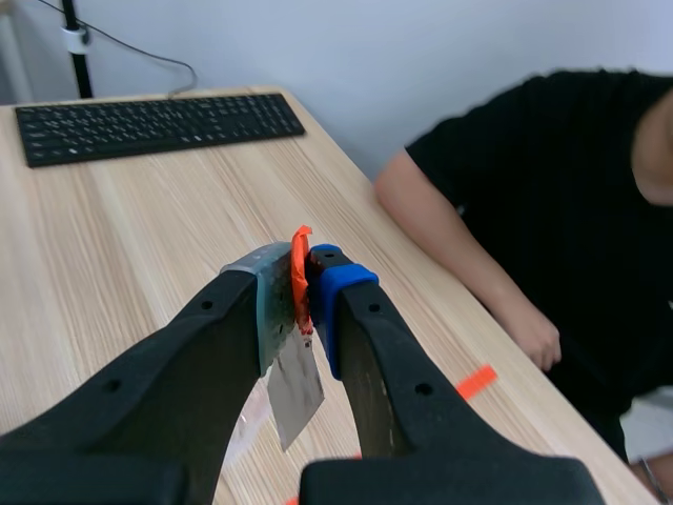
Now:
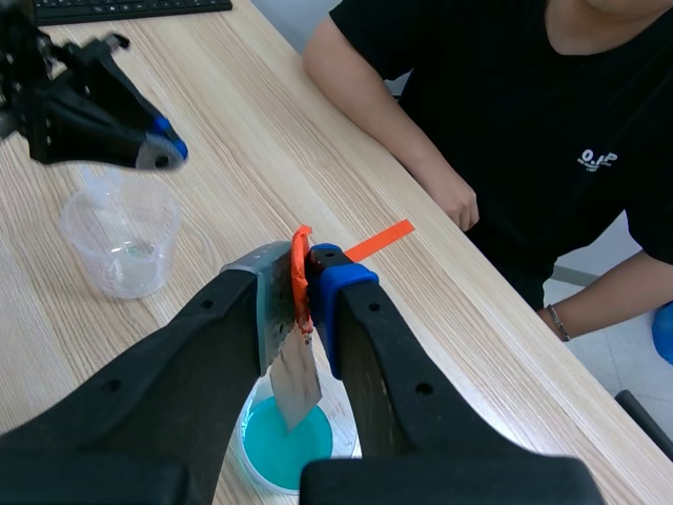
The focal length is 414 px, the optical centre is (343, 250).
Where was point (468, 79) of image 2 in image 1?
[548, 218]
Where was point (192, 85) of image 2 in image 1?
[269, 214]
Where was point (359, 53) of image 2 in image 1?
[435, 187]
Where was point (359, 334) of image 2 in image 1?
on the gripper
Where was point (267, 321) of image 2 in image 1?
on the gripper
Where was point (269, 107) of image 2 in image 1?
[344, 238]
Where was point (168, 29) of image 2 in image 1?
[247, 157]
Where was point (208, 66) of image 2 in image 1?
[284, 194]
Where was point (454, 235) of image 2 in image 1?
[541, 384]
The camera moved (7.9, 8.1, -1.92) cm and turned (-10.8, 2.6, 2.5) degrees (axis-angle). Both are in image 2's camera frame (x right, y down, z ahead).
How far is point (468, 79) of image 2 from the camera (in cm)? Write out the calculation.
Same point in image 1: (548, 218)
Lens distortion: small
Corrected for the turn = (548, 218) rotated by (10.8, -2.6, -2.5) degrees = (528, 130)
Shift in x = 528 - 468 = 60 px
Pixels from centre = 528 - 343 = 185 px
Depth = (focal length * move right - pixels from centre * move ahead) / shift = (414 * 7.9 - 185 * (-1.92)) / 60 = (3270.6 - (-355.2)) / 60 = 3625.8 / 60 = 60.4 cm
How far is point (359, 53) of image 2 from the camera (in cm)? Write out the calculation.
Same point in image 1: (435, 187)
Lens distortion: small
Corrected for the turn = (435, 187) rotated by (10.8, -2.6, -2.5) degrees = (415, 101)
Shift in x = 415 - 359 = 56 px
Pixels from centre = 415 - 343 = 72 px
Depth = (focal length * move right - pixels from centre * move ahead) / shift = (414 * 7.9 - 72 * (-1.92)) / 56 = (3270.6 - (-138.24)) / 56 = 3408.84 / 56 = 60.9 cm
